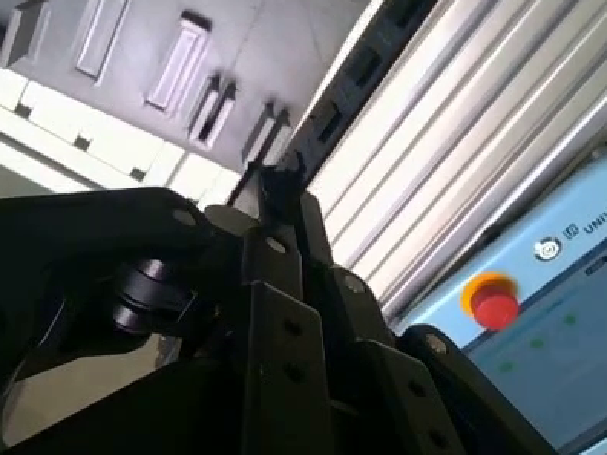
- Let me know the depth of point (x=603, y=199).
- 38.8 centimetres.
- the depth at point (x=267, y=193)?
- 15.0 centimetres.
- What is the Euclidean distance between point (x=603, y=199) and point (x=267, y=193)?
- 30.7 centimetres.
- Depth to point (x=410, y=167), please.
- 40.2 centimetres.
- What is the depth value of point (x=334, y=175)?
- 40.0 centimetres.
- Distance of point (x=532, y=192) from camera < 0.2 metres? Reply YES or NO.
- NO.
